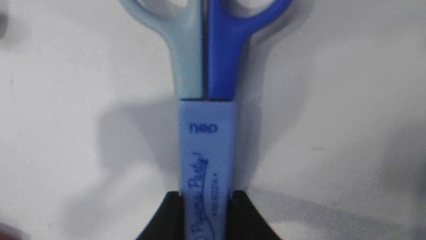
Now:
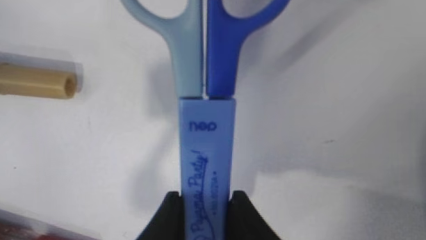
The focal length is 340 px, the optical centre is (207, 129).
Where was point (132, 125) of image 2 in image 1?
[71, 93]
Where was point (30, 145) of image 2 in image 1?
out of view
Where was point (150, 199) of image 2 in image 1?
[87, 188]
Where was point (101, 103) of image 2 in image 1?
[32, 57]
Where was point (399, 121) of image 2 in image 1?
[404, 136]
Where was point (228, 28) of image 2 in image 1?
moved
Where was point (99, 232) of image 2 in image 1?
[18, 219]
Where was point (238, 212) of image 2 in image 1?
on the gripper
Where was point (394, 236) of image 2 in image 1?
out of view
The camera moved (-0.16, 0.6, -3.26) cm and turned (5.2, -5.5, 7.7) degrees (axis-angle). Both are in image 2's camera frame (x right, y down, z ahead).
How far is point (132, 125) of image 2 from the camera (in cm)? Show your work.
In image 1: (71, 93)
Lens distortion: small
Corrected for the turn = (71, 93) rotated by (-5.2, 5.5, -7.7) degrees = (106, 140)
Shift in x = 106 - 132 = -26 px
Pixels from centre = 106 - 207 = -101 px
Depth = (focal length * move right - pixels from centre * move ahead) / shift = (340 * (-0.16) - (-101) * (-3.26)) / (-26) = (-54.4 - 329.26) / (-26) = -383.66 / (-26) = 14.8 cm
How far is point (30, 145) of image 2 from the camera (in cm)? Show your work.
In image 1: out of view, so can't triangulate
Depth by eye ~ 16.5 cm
